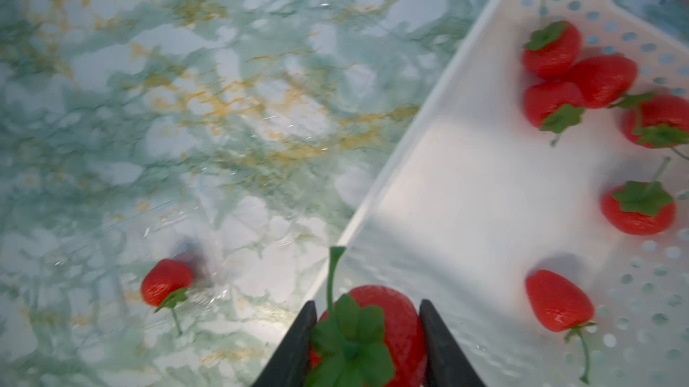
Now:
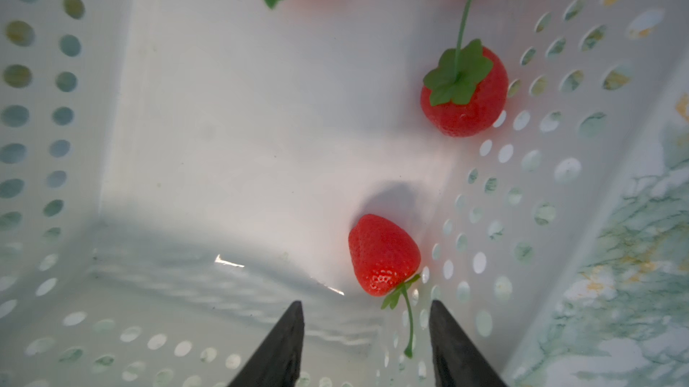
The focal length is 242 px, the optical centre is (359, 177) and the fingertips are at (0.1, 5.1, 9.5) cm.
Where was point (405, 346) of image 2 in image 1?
[577, 374]
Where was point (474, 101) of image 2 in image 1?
[657, 216]
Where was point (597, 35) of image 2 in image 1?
out of view
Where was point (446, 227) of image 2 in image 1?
[611, 294]
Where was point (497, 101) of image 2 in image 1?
[668, 219]
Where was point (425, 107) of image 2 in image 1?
[606, 210]
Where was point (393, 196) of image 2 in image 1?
[562, 262]
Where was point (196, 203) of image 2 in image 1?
[428, 231]
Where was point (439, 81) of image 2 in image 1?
[625, 198]
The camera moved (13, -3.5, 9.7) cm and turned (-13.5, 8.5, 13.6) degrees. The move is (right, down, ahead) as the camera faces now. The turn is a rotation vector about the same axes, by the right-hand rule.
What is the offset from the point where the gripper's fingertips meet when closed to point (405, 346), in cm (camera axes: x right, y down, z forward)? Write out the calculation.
Same point in image 1: (577, 374)
Lens distortion: small
Corrected for the turn = (577, 374) rotated by (13.5, -8.5, -13.6) degrees = (525, 240)
Shift in x = 525 - 405 = 120 px
Pixels from centre = 525 - 359 = 166 px
Depth = (focal length * move right - pixels from centre * move ahead) / shift = (242 * 13 - 166 * 9.7) / 120 = (3146 - 1610.2) / 120 = 1535.8 / 120 = 12.8 cm
Right of the camera ~ 2.4 cm
Down from the camera ~ 8.4 cm
Offset = (right, down, depth) - fingertips = (2.4, 8.4, 12.8) - (0.1, 5.1, 9.5) = (2.3, 3.3, 3.3) cm
Between the fingers? no
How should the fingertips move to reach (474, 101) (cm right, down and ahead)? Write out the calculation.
Same point in image 1: (657, 216)
Lens distortion: small
Corrected for the turn = (657, 216) rotated by (13.5, -8.5, -13.6) degrees = (580, 99)
Shift in x = 580 - 474 = 106 px
Pixels from centre = 580 - 359 = 221 px
Depth = (focal length * move right - pixels from centre * move ahead) / shift = (242 * 13 - 221 * 9.7) / 106 = (3146 - 2143.7) / 106 = 1002.3 / 106 = 9.5 cm
Right of the camera ~ 4.5 cm
Down from the camera ~ -2.8 cm
Offset = (right, down, depth) - fingertips = (4.5, -2.8, 9.5) - (0.1, 5.1, 9.5) = (4.4, -7.9, 0.0) cm
Between the fingers? no
